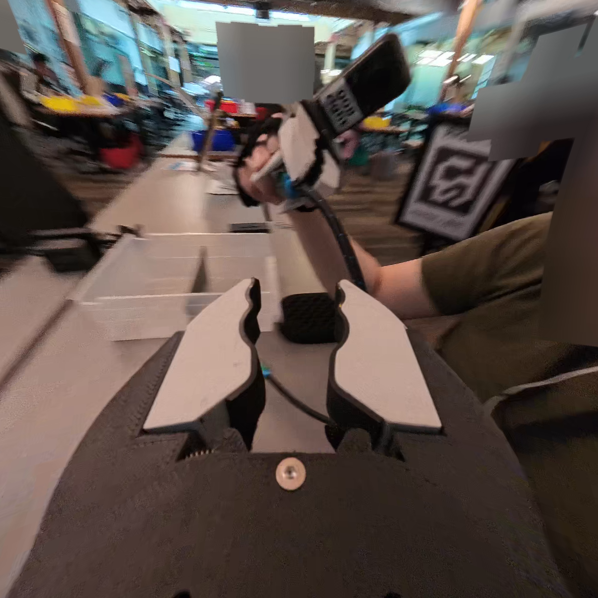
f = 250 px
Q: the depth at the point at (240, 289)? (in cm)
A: Around 11.6 centimetres.
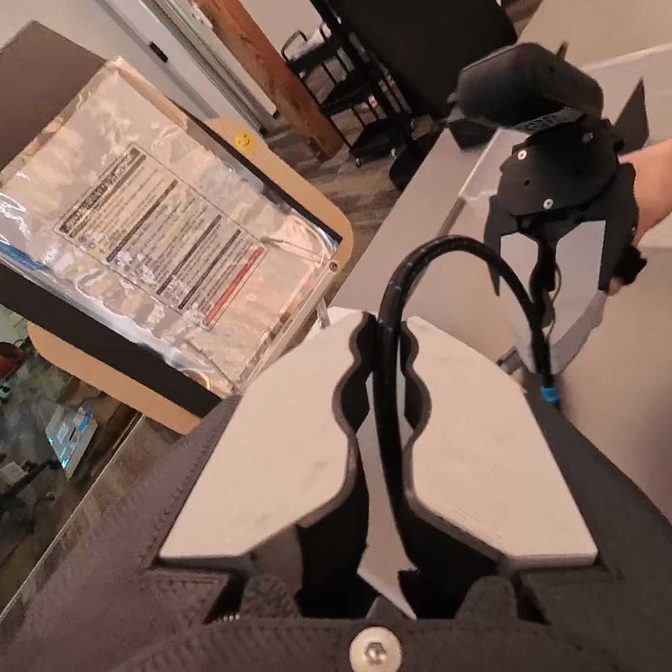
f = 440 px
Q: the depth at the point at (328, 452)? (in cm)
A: Around 8.1 centimetres.
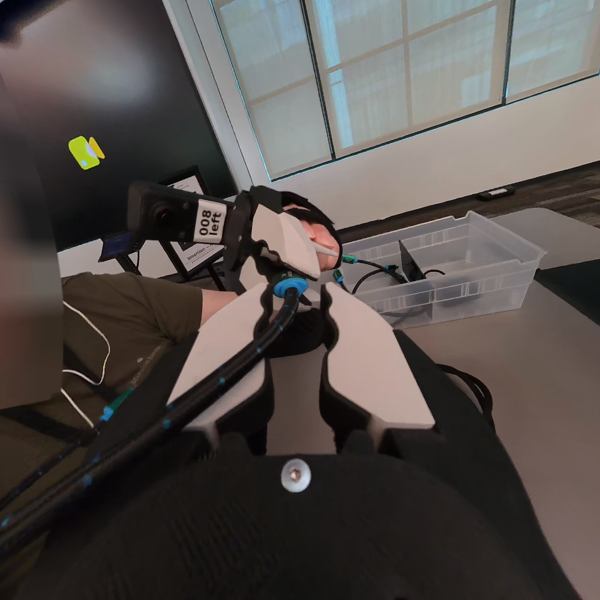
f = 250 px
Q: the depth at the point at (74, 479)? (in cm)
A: Around 5.2 centimetres.
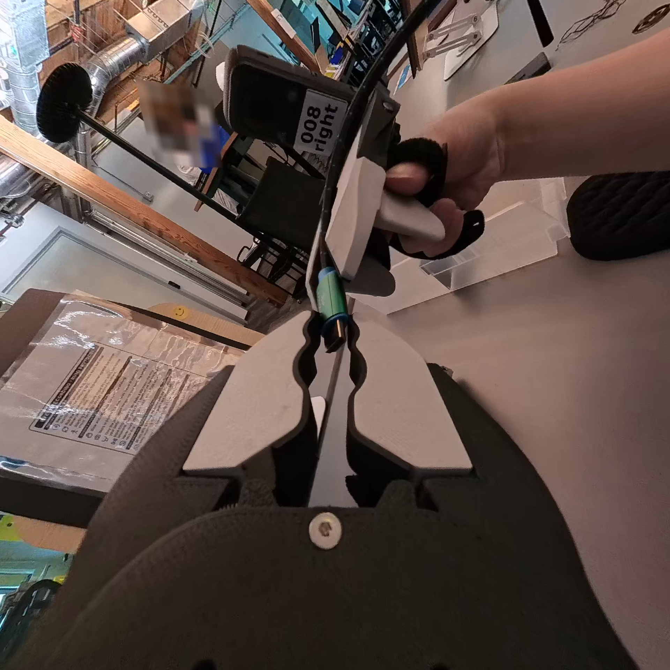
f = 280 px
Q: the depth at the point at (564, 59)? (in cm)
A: Around 49.6 centimetres.
